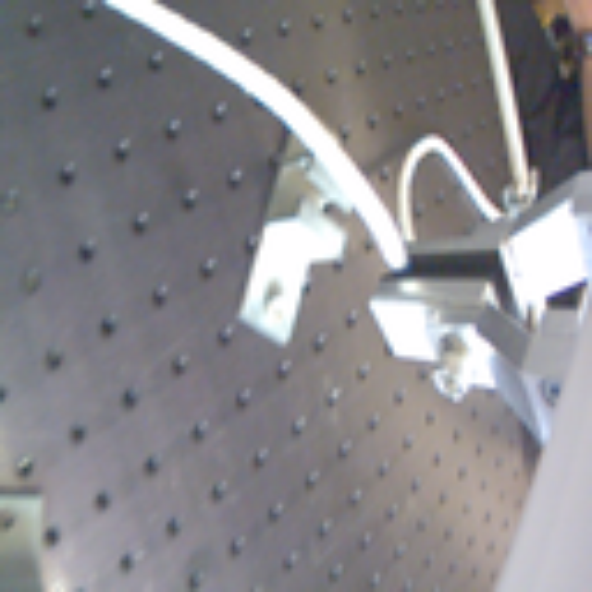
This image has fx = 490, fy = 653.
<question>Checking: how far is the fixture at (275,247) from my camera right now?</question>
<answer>23.3 centimeters</answer>
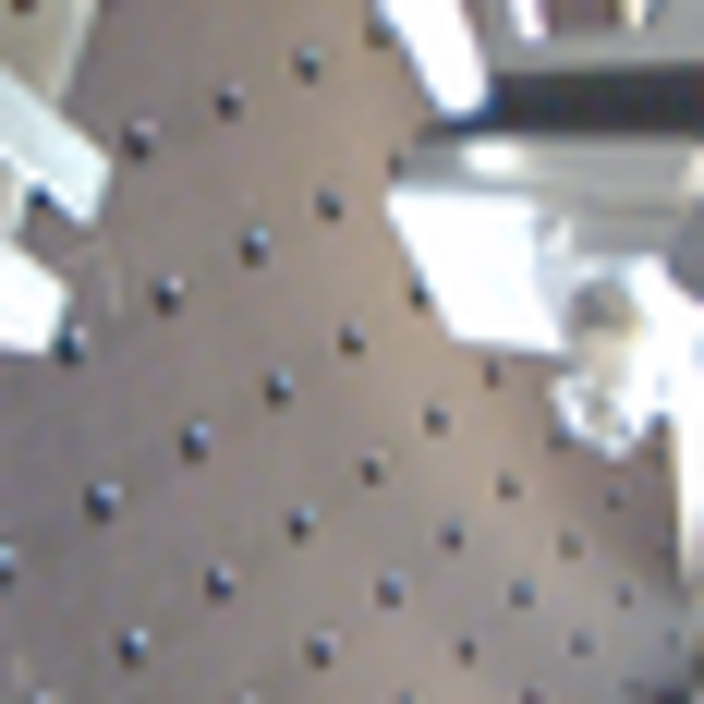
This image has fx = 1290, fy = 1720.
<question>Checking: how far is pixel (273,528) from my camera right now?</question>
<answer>28.5 centimeters</answer>
